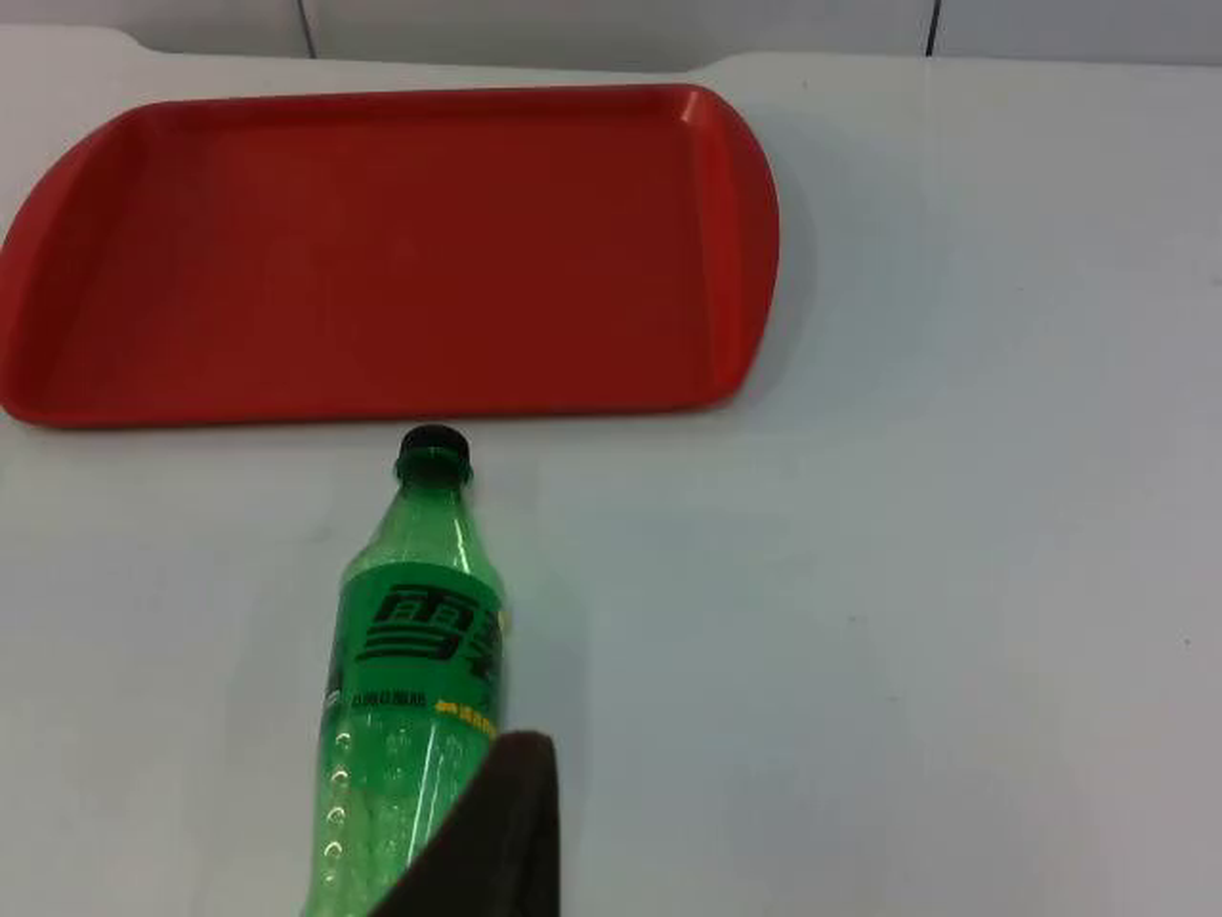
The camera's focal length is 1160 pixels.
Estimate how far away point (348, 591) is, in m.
0.416
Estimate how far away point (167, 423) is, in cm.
53.7
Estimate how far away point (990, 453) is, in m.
0.510
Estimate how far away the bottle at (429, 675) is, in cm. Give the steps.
True size ≈ 5.6 cm
Opposite edges: (332, 667), (497, 682)
Size in the image = √((497 - 332)² + (682 - 667)²) = 166 px
Distance = focal length · true size / size in the image = 1160 · 5.6 / 166 = 39.1 cm
